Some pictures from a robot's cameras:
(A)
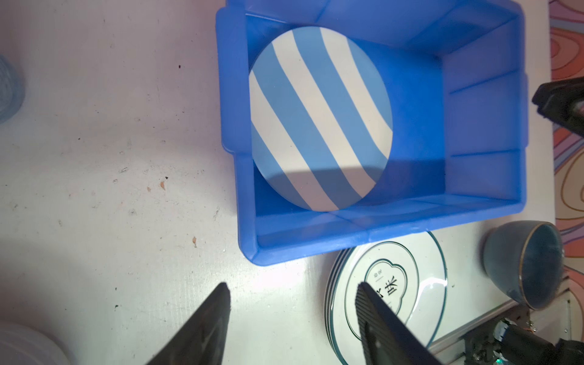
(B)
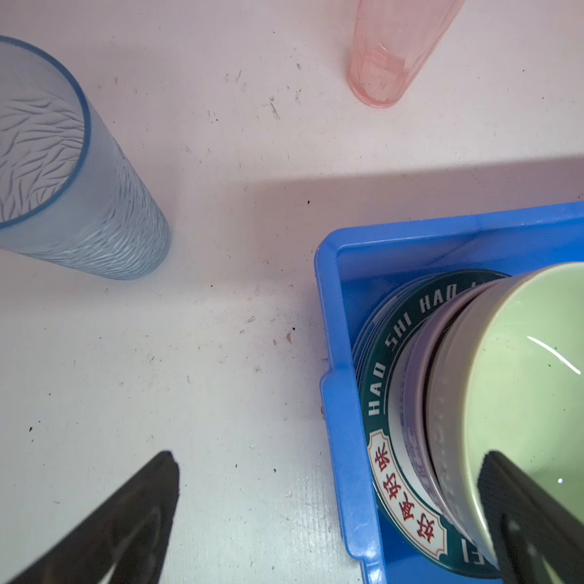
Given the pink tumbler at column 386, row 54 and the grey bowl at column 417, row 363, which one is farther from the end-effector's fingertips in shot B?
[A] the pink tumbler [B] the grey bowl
A
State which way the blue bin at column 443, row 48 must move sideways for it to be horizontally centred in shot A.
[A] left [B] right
A
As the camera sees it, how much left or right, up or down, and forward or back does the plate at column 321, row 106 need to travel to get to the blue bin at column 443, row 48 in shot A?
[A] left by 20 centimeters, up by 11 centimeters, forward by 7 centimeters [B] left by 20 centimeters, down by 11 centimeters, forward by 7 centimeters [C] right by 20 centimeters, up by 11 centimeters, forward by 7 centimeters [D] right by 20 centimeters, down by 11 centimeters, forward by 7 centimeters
C
